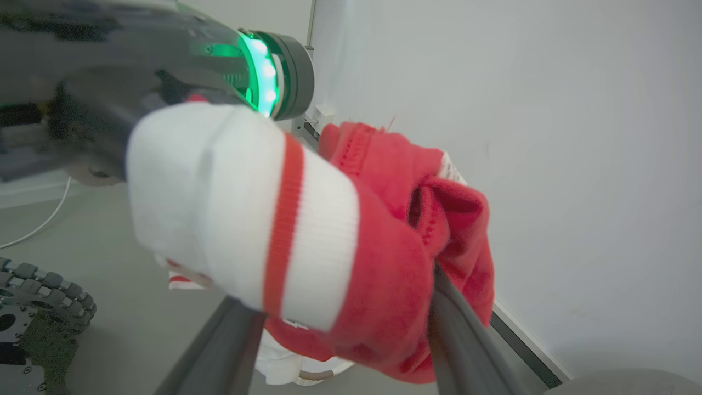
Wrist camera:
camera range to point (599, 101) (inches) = 16.9
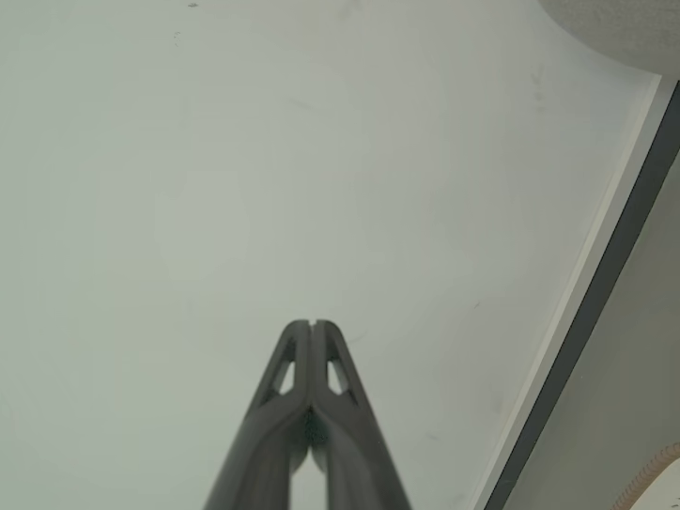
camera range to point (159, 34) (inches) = 19.3
